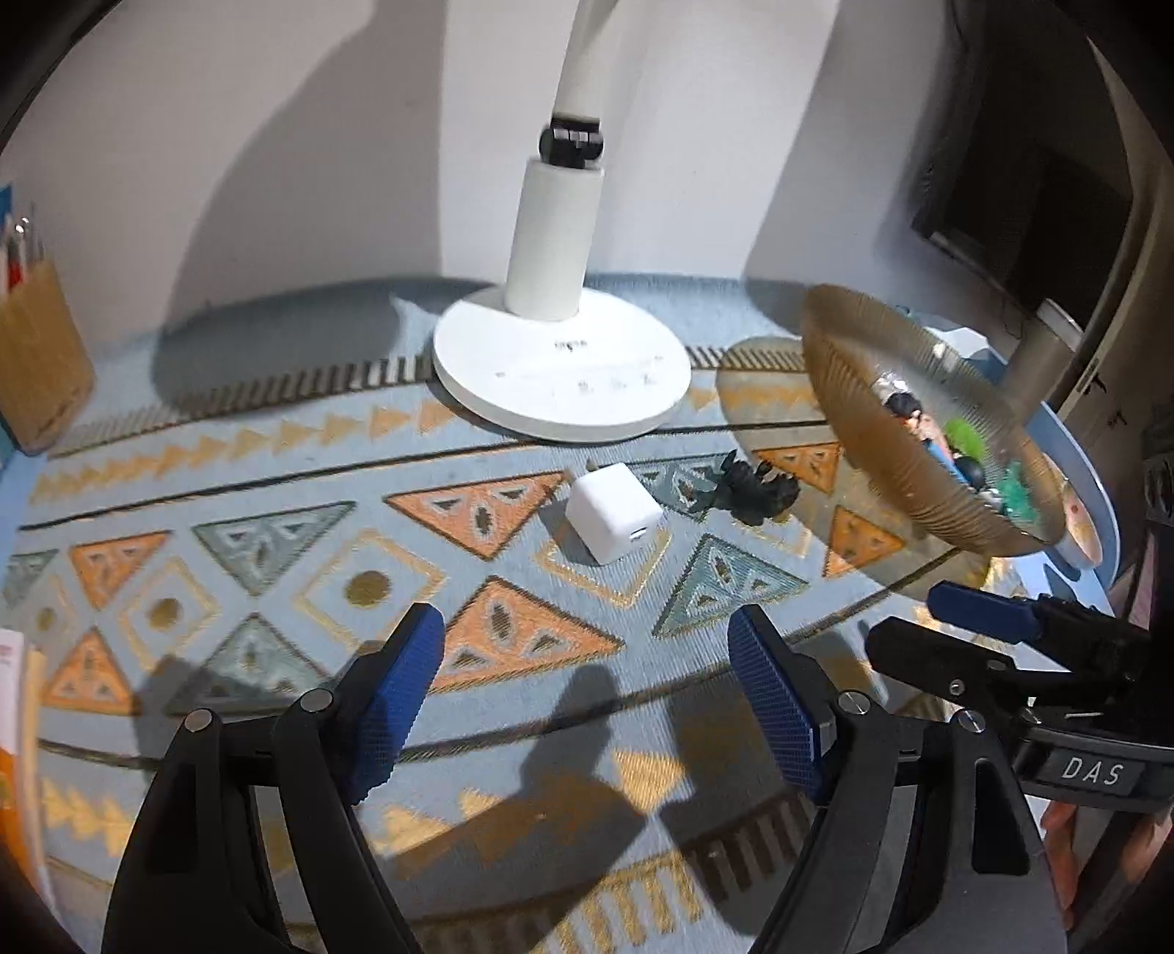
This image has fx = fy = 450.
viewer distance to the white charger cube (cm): 17.1
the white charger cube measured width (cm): 3.3
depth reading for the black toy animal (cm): 20.5
